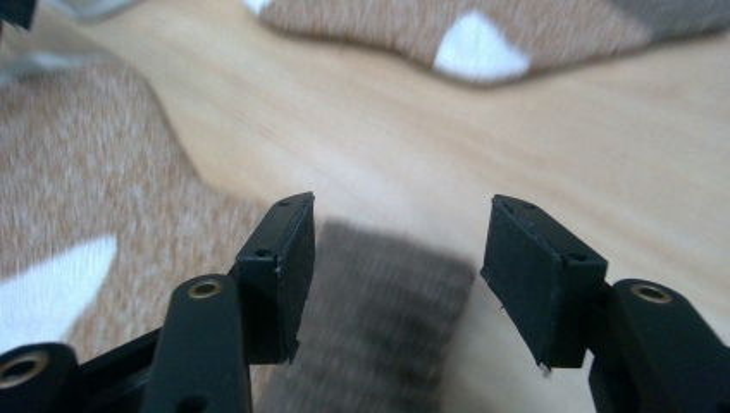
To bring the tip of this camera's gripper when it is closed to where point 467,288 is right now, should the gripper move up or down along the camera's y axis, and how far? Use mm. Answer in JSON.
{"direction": "down", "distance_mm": 27}

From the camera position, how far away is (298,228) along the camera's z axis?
0.286 feet

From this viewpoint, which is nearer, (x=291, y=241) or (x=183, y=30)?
(x=291, y=241)

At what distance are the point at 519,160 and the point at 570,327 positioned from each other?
0.13 m

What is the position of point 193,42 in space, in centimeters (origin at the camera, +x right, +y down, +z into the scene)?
(-12.1, -11.6, 26.3)

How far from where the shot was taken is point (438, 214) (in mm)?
175

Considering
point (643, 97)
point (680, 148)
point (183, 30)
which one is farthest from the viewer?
point (183, 30)

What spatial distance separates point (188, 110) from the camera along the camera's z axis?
0.22 m

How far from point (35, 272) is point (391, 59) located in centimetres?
22.1

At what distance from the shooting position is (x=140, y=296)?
16.1cm

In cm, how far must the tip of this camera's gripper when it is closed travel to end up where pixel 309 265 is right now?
2.9

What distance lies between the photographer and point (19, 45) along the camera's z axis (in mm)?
272

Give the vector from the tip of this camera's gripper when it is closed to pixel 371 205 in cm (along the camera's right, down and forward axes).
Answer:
(-0.6, -0.7, 6.8)

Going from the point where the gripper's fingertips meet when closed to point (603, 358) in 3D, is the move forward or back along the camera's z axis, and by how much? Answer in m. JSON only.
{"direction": "back", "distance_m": 0.047}

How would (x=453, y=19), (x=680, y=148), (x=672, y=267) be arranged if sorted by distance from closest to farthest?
(x=672, y=267) < (x=680, y=148) < (x=453, y=19)

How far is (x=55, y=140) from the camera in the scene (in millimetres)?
217

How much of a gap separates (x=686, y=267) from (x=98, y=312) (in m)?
0.25

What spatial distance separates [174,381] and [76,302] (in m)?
0.15

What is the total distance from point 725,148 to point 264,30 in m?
0.28

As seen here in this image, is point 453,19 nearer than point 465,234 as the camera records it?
No

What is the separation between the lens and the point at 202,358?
0.173ft

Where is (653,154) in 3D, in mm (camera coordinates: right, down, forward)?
(146, -26, 188)

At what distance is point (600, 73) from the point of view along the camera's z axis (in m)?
0.22

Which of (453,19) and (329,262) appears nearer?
(329,262)

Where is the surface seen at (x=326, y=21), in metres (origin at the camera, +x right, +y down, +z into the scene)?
(-0.025, -0.122, 0.247)

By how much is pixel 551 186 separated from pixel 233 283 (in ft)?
0.53

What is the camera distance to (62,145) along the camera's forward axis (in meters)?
0.21
